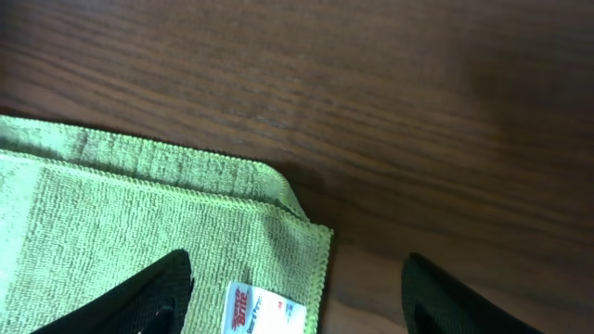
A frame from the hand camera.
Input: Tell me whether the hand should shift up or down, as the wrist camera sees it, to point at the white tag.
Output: Down
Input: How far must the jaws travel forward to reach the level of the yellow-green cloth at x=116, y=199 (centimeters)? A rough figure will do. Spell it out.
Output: Six centimetres
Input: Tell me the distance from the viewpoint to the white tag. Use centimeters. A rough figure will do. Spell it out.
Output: Fourteen centimetres
